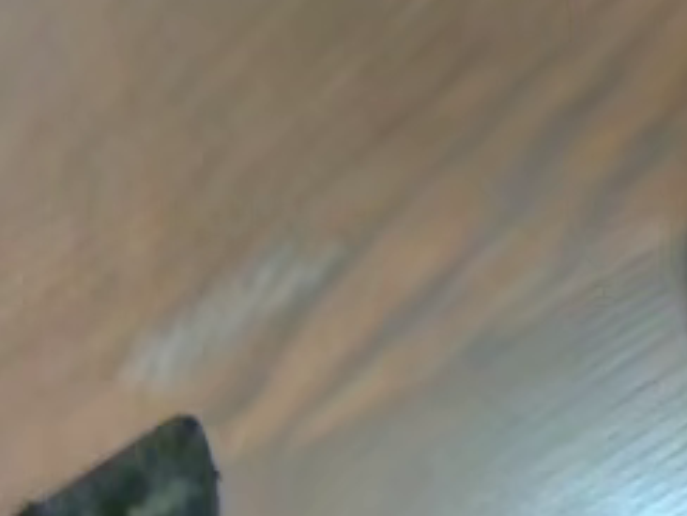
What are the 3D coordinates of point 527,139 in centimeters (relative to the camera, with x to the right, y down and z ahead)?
(5.1, -3.3, 24.9)

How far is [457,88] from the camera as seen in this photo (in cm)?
25.7

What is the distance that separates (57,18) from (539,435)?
20.6 centimetres

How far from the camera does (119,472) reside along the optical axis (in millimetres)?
91

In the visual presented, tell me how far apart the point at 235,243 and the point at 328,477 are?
77 millimetres

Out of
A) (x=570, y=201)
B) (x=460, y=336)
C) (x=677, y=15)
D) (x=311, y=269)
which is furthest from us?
(x=311, y=269)

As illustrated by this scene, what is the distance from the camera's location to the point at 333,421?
0.290 meters

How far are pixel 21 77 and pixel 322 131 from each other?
114mm

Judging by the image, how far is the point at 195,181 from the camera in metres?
0.303

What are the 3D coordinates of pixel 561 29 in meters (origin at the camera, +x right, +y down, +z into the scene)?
(0.059, -0.062, 0.240)

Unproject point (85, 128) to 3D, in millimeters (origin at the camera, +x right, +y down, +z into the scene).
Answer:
(-82, -43, 321)

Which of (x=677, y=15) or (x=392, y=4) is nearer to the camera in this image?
(x=677, y=15)

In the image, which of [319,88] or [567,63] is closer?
[567,63]

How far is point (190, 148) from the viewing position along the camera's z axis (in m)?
0.303

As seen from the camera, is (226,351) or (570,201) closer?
(570,201)

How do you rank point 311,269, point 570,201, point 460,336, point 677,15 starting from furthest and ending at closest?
point 311,269 > point 460,336 > point 570,201 > point 677,15

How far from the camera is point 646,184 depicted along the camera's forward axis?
9.23 inches

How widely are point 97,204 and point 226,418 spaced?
0.082 meters

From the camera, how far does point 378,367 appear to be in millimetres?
280

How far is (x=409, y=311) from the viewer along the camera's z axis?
273mm

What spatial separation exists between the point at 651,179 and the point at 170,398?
6.75 inches

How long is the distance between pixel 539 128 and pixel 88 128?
15.3 centimetres

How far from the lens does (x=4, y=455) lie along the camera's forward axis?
354 millimetres
